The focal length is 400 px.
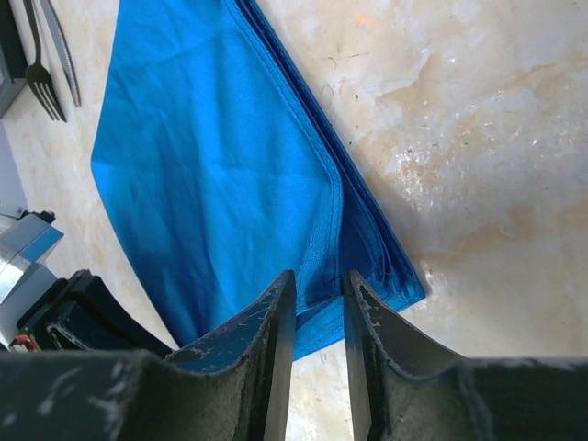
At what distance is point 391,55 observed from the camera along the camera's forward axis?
0.139 metres

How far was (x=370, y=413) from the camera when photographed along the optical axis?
75 mm

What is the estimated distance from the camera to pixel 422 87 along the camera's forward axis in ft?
0.436

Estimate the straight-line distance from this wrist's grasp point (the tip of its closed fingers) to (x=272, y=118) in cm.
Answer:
8.4

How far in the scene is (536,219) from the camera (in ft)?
0.375

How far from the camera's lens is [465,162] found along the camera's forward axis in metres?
0.127

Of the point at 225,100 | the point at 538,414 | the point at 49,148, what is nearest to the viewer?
the point at 538,414

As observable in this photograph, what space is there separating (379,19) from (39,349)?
10.69 inches

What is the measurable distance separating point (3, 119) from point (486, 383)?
35.24 inches

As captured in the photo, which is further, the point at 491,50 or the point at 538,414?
the point at 491,50

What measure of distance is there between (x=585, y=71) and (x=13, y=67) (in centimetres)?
59.2

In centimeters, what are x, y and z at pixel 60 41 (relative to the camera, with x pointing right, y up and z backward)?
(-22.2, 17.0, -39.8)

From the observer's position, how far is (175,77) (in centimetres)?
24.6

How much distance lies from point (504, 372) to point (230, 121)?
0.203 m

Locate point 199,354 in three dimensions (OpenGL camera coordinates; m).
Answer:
(-0.017, -0.025, -0.074)

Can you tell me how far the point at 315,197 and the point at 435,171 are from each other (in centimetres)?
6.1

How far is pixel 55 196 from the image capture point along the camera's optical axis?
583mm

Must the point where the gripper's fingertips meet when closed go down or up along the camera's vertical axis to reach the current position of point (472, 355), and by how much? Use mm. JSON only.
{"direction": "down", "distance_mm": 30}

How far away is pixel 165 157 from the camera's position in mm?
287

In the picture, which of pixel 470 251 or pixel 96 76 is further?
pixel 96 76

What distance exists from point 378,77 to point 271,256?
114 mm

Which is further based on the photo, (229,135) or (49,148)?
(49,148)

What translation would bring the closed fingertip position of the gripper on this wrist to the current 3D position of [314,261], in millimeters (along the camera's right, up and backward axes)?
(0, 2, -38)

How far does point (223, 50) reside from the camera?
203mm

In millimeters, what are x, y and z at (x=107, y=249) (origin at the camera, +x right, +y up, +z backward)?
(-203, -32, -455)

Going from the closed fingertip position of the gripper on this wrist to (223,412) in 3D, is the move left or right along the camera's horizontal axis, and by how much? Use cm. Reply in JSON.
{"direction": "left", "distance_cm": 1.9}

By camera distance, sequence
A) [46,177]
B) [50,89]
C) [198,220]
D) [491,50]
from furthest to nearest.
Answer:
[46,177]
[50,89]
[198,220]
[491,50]
